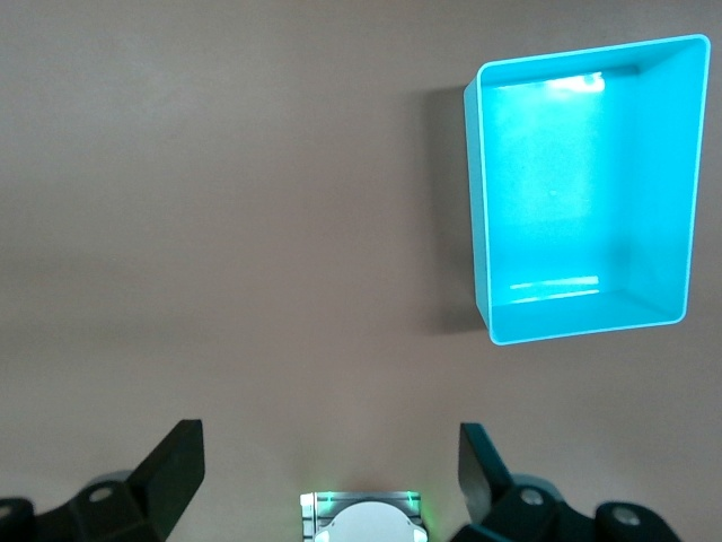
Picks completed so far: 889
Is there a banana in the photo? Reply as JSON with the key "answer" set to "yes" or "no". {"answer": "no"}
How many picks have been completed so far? 889 picks
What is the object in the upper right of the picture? It is an empty blue plastic bin.
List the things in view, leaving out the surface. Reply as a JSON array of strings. ["blue bin", "left black gripper finger", "right black gripper finger", "white rounded part with a clear edge"]
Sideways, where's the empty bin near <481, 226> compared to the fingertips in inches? right: 6.1
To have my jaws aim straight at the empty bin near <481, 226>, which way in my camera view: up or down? up
